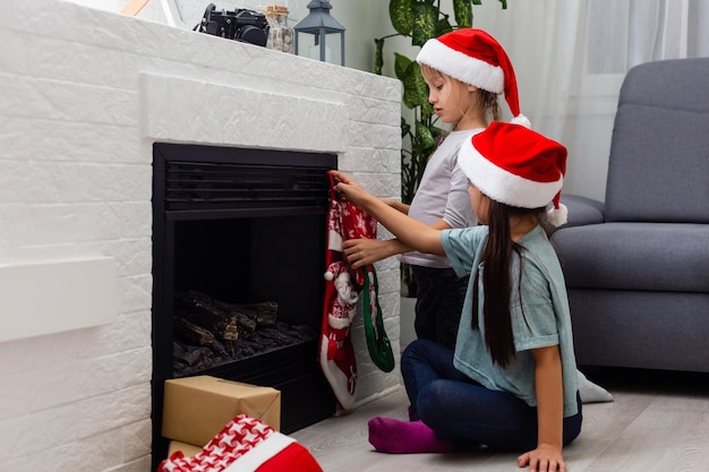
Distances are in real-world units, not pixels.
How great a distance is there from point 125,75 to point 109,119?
0.32 ft

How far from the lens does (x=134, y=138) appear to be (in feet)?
5.81

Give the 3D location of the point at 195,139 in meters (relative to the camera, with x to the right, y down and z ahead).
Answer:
(-0.33, -0.20, 1.90)

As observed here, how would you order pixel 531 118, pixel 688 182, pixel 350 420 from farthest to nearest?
1. pixel 531 118
2. pixel 688 182
3. pixel 350 420

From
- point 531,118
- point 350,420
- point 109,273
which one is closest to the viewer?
point 109,273

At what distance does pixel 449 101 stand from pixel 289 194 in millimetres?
486

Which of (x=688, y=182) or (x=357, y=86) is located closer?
(x=357, y=86)

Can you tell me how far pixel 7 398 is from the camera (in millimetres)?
1538

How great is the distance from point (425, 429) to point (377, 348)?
415 millimetres

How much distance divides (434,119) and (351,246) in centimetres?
163

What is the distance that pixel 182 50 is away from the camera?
6.19 ft

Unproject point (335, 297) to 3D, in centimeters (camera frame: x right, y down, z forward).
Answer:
(-5, 16, 234)

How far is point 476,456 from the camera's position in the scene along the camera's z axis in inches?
80.8

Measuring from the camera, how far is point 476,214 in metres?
2.18

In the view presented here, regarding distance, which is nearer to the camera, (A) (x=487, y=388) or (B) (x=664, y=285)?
(A) (x=487, y=388)

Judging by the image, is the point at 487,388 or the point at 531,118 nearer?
the point at 487,388

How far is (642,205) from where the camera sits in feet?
10.2

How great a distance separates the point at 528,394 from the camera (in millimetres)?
1981

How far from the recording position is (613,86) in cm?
357

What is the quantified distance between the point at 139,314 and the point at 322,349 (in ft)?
2.06

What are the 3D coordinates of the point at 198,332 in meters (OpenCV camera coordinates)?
(-0.37, 0.23, 2.17)

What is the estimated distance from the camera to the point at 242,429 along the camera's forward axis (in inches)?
67.6

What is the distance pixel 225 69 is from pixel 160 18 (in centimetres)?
35
